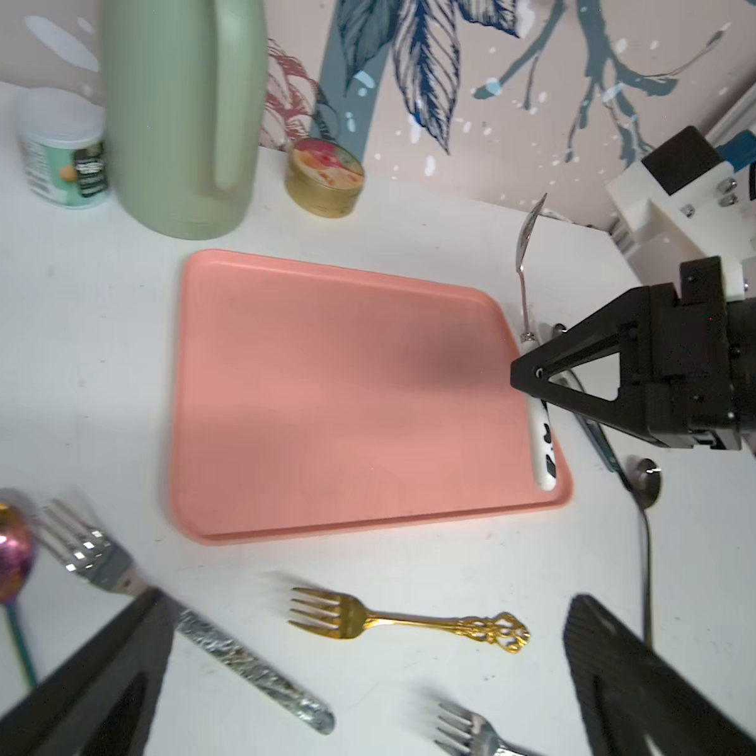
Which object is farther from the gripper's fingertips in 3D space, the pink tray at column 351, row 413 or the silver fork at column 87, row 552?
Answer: The pink tray
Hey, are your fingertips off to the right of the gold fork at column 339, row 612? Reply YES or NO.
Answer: YES
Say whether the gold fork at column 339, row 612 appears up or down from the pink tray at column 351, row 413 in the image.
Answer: Down
